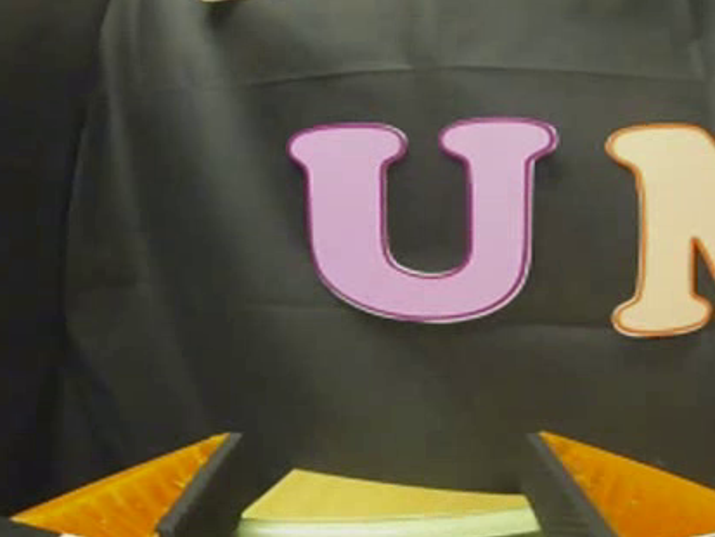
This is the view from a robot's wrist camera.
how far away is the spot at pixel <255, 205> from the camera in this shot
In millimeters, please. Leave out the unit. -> 724
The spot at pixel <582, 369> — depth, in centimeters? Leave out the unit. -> 60.7
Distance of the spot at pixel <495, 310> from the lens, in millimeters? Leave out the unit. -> 628
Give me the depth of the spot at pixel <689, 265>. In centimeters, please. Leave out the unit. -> 52.8
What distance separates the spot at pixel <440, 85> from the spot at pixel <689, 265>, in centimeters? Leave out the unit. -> 37.9
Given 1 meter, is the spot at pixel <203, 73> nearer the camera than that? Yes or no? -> yes
